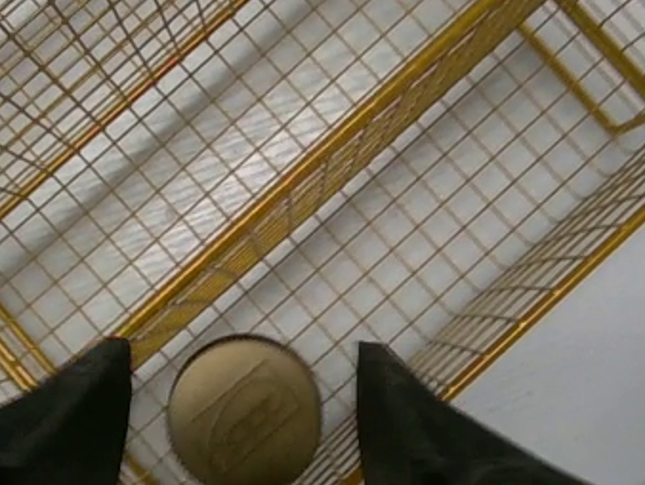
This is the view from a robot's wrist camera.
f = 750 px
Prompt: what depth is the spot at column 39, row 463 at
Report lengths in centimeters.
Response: 8.9

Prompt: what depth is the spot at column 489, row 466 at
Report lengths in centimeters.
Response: 8.4

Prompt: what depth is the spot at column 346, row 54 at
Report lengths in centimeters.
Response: 32.8

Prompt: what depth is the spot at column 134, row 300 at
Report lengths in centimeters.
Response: 31.3

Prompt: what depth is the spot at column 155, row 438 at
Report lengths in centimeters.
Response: 31.2

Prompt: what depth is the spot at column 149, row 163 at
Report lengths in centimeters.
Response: 31.8

